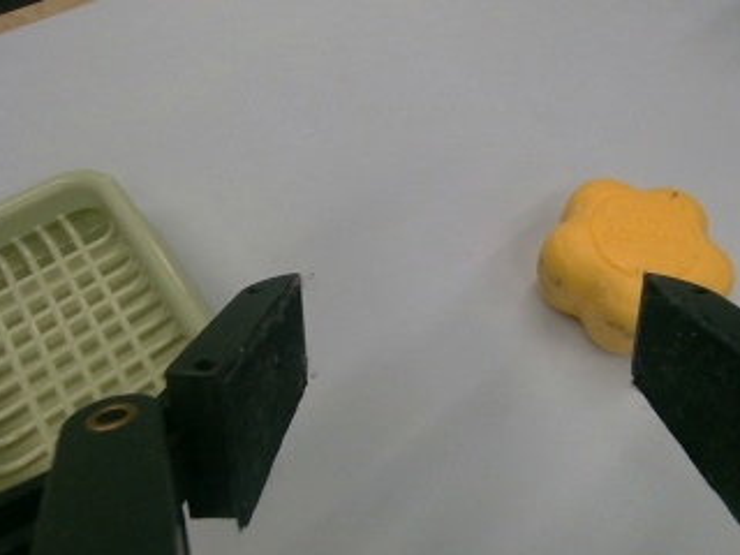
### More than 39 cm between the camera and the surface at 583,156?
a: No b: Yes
a

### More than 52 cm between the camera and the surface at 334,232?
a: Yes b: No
b

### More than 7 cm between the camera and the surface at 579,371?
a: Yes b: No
a

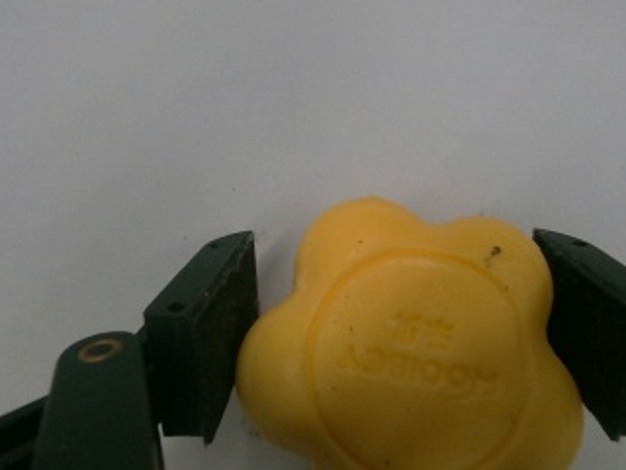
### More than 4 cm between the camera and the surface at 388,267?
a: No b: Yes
b

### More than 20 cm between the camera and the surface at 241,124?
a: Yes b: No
b

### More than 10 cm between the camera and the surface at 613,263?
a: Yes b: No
b

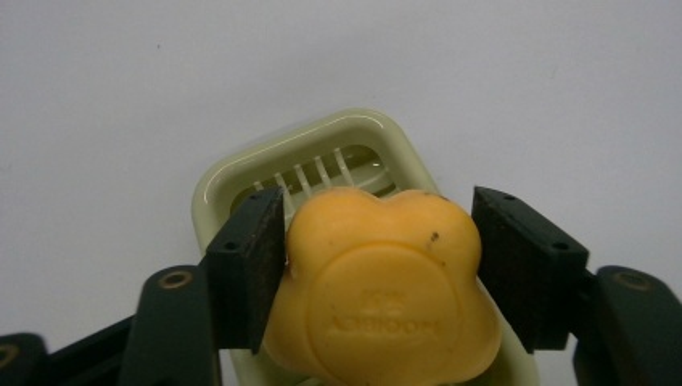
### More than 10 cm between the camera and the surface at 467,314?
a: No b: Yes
a

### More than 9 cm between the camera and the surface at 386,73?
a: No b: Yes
b

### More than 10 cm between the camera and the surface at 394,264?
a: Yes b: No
b

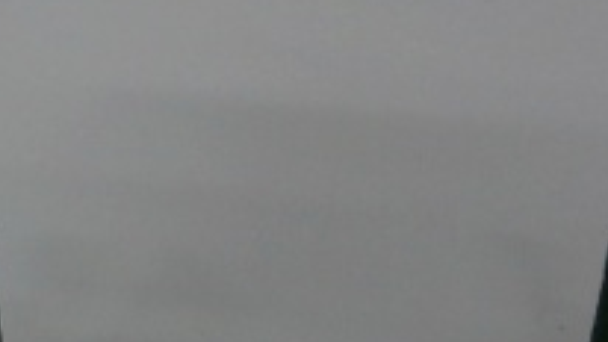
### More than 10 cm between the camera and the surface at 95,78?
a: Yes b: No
a

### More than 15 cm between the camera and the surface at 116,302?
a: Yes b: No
b

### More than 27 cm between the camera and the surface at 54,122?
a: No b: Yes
a

